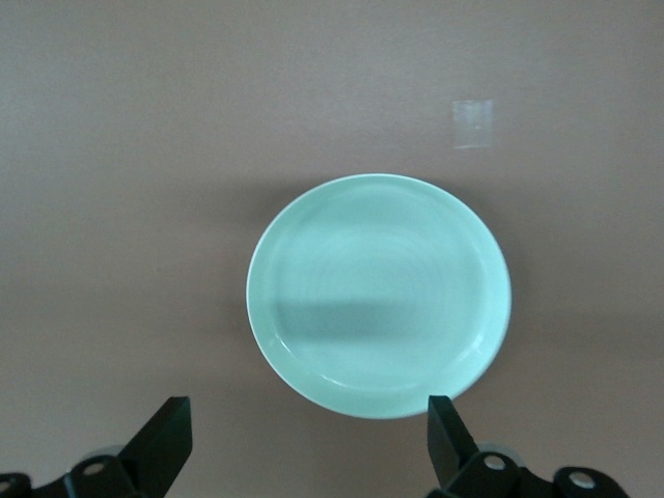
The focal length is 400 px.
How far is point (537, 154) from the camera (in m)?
0.265
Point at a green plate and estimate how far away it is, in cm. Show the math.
Pixel: (379, 296)
Opposite edges: (246, 296), (509, 296)
Apparent span = 509 − 246 = 263 px
Physical span ≈ 18.4 cm
Distance from the camera = focal length × physical span / apparent span = 400 × 18.4 / 263 = 28.0 cm
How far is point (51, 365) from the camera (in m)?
0.343
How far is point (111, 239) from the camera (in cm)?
30.7
